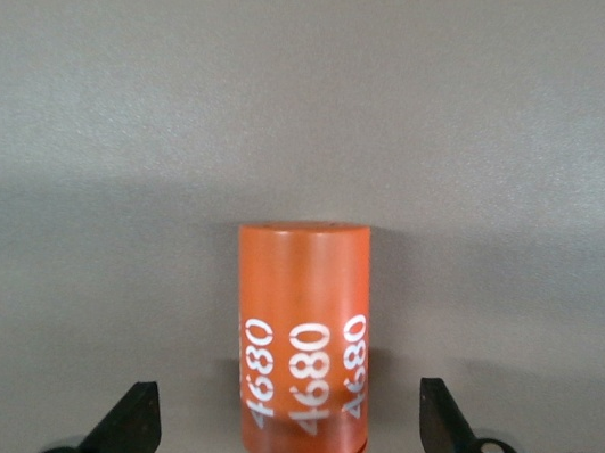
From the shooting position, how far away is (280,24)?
170 millimetres

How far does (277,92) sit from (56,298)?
124 millimetres

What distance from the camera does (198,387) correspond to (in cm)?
18.4

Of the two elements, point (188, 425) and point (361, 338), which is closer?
point (361, 338)

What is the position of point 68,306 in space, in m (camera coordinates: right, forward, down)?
(-0.096, 0.185, 0.033)

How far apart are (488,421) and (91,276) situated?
0.172 metres

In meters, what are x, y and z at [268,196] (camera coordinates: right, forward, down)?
(-0.013, 0.176, -0.012)

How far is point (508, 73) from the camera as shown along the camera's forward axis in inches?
6.46

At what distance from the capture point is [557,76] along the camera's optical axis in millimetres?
163

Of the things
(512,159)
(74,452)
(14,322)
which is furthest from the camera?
(14,322)

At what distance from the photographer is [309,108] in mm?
172

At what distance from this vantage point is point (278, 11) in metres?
0.169

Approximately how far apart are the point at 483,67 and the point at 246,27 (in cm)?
9.2

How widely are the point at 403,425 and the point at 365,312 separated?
2.43 inches

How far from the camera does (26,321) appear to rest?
187 mm

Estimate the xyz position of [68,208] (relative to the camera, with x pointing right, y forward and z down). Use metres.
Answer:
(-0.095, 0.182, -0.007)

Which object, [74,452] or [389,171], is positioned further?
[389,171]

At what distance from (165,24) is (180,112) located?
0.034 m

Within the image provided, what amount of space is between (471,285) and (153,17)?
16.3cm

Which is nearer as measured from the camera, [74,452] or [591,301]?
[74,452]

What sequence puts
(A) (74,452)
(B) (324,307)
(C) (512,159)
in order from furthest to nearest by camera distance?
(C) (512,159) → (B) (324,307) → (A) (74,452)

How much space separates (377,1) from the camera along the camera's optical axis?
0.545 feet

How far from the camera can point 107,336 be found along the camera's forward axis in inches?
7.28
